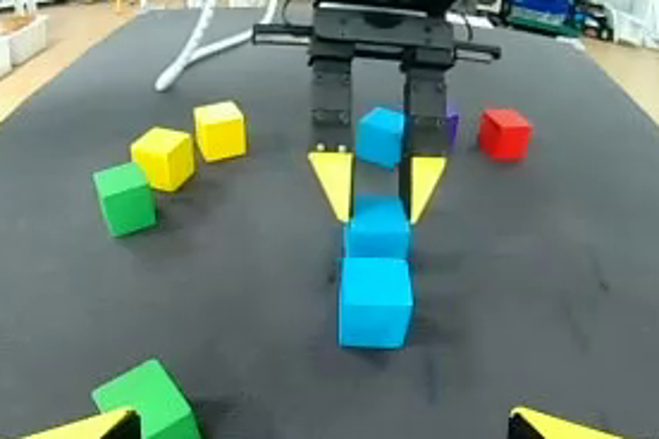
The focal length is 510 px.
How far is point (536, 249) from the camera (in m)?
0.298
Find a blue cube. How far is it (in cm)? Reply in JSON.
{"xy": [378, 282], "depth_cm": 22.4}
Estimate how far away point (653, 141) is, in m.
0.442
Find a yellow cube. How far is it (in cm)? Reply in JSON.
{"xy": [165, 151], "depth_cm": 30.3}
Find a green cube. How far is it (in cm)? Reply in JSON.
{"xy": [170, 435], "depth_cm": 16.4}
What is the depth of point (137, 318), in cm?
23.5
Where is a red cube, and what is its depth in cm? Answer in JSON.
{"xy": [504, 127], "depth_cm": 36.3}
